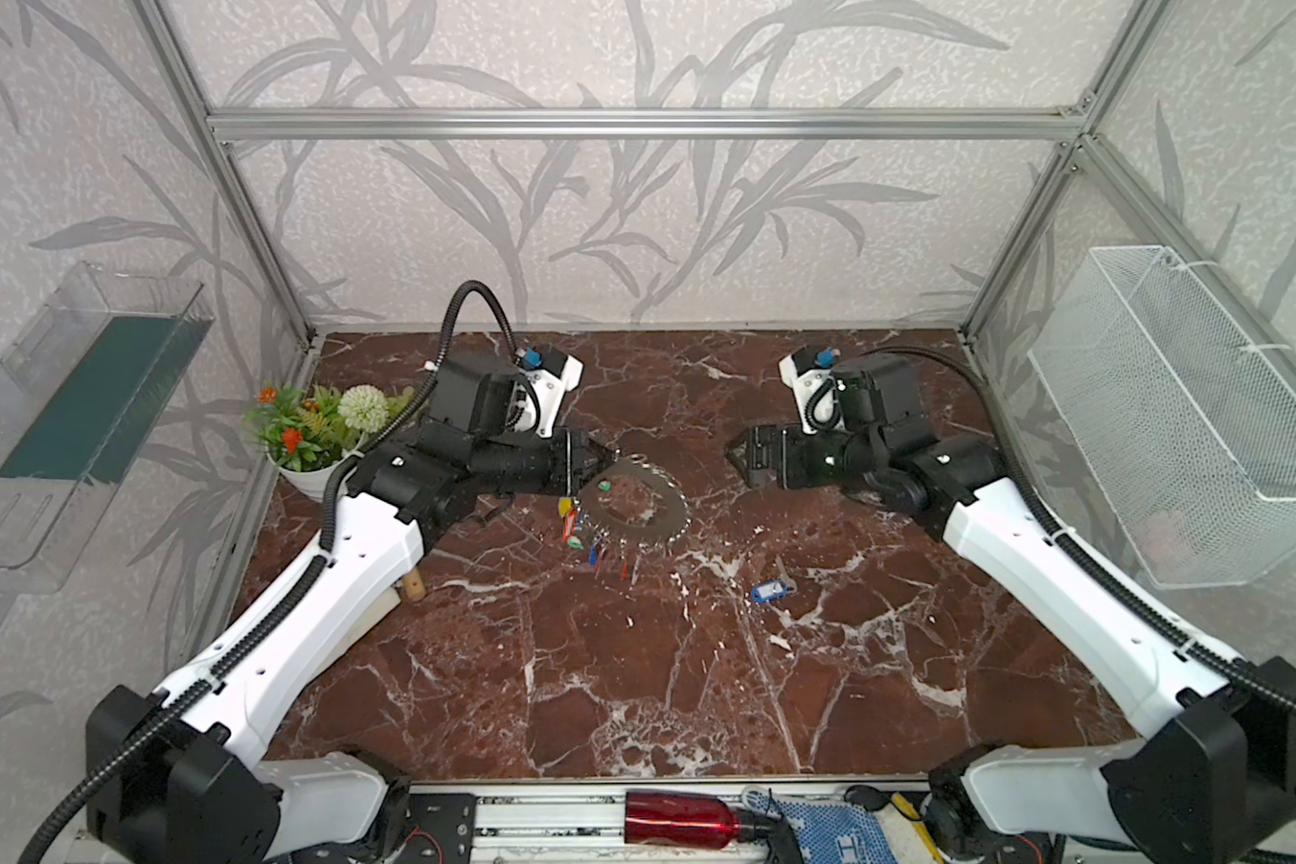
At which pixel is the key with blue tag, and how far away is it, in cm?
(776, 589), 92.7 cm
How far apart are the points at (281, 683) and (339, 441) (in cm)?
54.8
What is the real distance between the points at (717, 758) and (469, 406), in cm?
52.2
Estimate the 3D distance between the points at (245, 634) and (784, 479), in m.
0.489
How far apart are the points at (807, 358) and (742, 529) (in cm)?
35.2
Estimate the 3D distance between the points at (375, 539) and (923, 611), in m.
0.732
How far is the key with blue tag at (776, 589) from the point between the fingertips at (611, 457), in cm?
33.6
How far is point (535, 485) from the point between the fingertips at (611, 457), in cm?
11.6
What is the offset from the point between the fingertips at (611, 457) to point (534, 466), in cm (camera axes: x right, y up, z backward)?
-7.2, 0.0, 9.9
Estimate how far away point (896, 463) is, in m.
0.585
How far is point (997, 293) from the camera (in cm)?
119.9
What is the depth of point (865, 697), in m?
0.847
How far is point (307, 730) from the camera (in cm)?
82.1
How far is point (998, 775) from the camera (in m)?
0.610
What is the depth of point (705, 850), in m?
0.732
